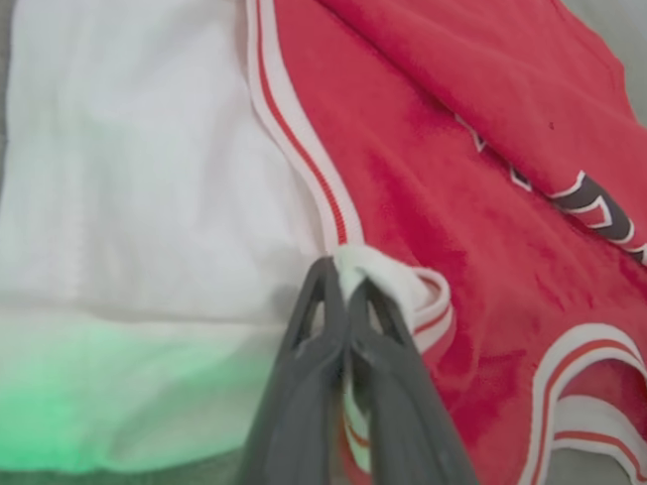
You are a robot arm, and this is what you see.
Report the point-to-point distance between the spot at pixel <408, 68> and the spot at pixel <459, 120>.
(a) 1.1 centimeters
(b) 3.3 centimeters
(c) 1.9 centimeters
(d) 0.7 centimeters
b
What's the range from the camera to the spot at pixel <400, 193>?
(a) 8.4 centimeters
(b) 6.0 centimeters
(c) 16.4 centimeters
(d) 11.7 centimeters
c
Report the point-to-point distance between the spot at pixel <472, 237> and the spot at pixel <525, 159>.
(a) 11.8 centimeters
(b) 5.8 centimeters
b
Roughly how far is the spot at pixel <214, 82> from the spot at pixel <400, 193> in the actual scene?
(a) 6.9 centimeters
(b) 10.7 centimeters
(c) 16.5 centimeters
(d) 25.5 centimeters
a
